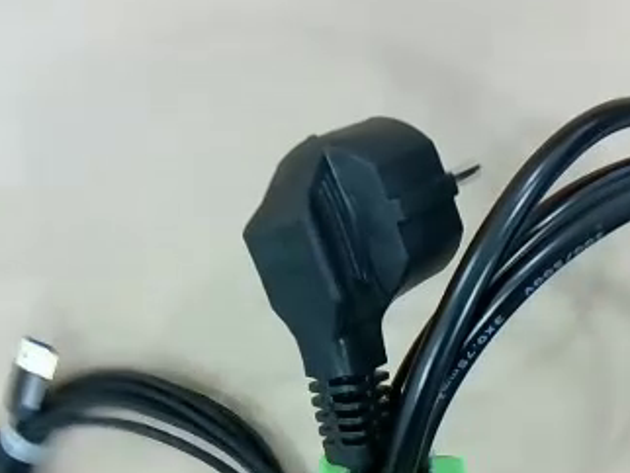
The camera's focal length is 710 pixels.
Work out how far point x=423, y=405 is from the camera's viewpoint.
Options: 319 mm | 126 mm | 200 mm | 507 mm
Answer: 126 mm
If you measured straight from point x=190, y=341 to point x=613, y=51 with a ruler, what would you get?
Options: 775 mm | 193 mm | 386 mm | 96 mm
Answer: 193 mm
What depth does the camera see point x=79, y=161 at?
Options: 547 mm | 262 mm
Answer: 262 mm
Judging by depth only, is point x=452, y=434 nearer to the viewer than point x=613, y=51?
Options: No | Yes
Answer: No
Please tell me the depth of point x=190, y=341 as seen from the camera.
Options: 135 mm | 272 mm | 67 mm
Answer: 272 mm
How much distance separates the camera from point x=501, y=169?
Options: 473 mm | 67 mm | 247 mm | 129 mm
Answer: 247 mm
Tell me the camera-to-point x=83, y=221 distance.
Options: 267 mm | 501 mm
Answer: 267 mm
